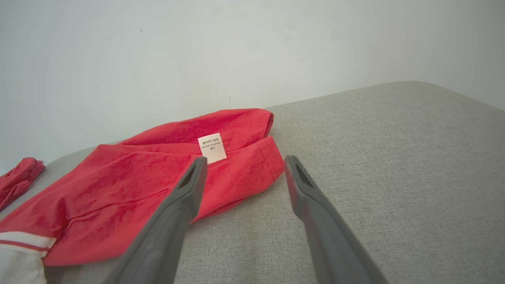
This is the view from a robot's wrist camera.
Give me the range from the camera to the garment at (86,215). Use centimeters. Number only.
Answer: 21.0
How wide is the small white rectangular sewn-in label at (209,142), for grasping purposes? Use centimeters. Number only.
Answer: 2.9
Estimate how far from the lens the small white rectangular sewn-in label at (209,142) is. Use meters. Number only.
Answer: 0.240
